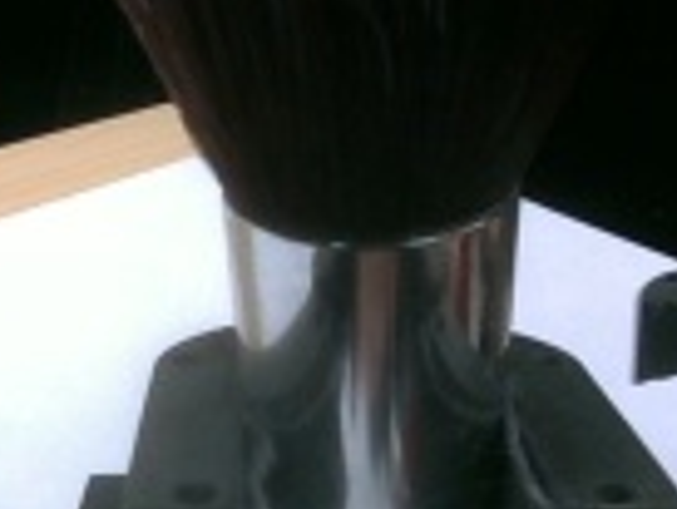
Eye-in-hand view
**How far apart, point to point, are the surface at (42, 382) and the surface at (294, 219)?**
about 31.4 centimeters

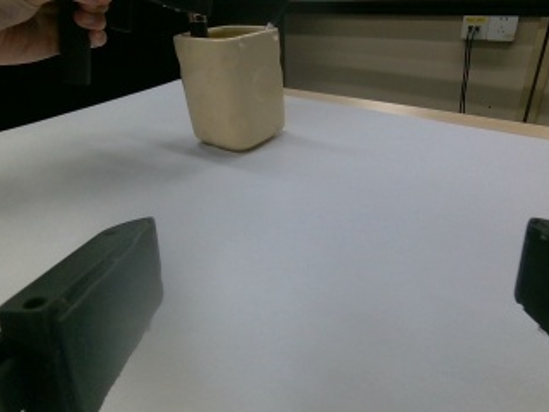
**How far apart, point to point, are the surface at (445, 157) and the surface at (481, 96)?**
about 121.3 centimeters

